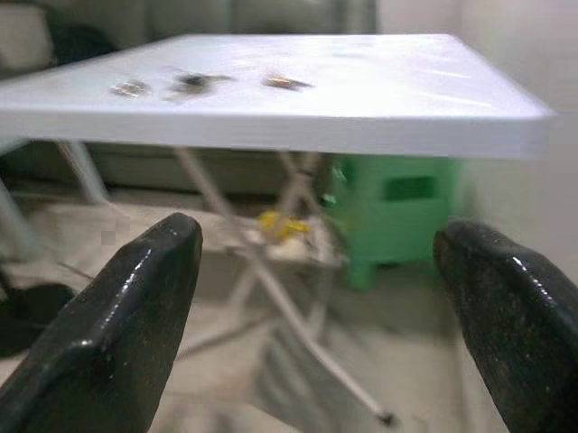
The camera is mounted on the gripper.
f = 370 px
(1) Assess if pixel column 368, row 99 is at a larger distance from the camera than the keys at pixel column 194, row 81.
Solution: Nope.
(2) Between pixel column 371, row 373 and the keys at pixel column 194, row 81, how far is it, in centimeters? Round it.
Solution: 78 cm.
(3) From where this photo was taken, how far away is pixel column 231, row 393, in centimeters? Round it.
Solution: 89 cm.
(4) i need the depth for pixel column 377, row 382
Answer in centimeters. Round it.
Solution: 90 cm.
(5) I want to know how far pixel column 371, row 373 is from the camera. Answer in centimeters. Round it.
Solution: 91 cm.
